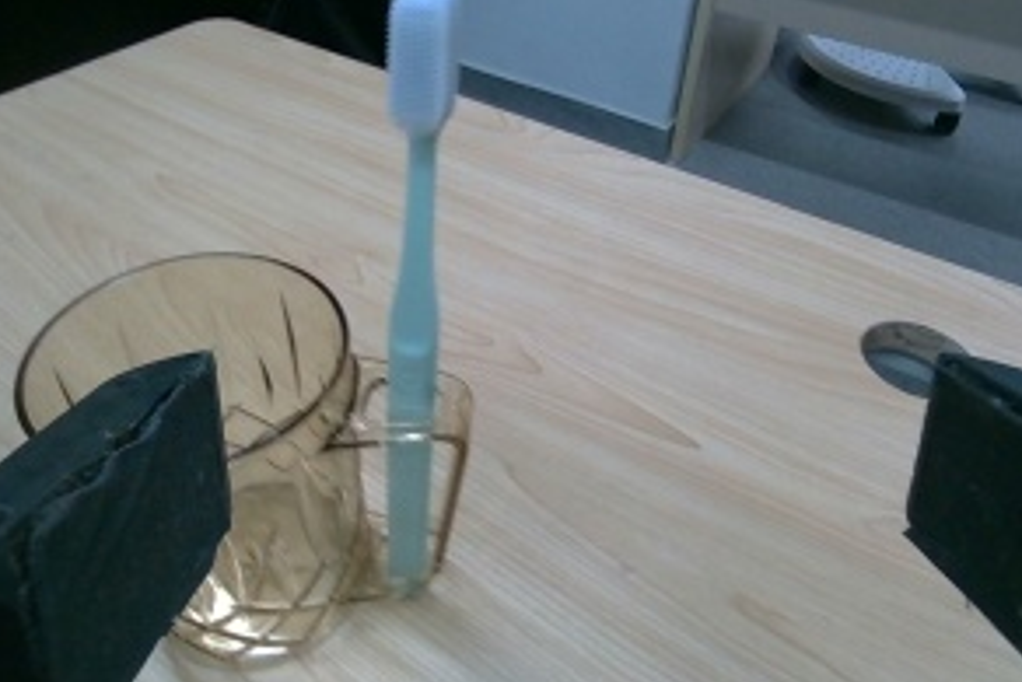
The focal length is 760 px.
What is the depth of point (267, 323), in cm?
22.5
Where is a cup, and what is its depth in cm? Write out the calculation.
Location: (243, 306)
Endpoints: (142, 268), (382, 595)
Apparent span = √((382 - 142)² + (595 - 268)²) = 406 px
Real span ≈ 12.5 cm
Depth = focal length · real span / apparent span = 760 · 12.5 / 406 = 23.4 cm
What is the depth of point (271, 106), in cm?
49.1
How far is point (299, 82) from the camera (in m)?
0.517
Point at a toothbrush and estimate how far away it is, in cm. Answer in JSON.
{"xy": [425, 8], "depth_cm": 13.9}
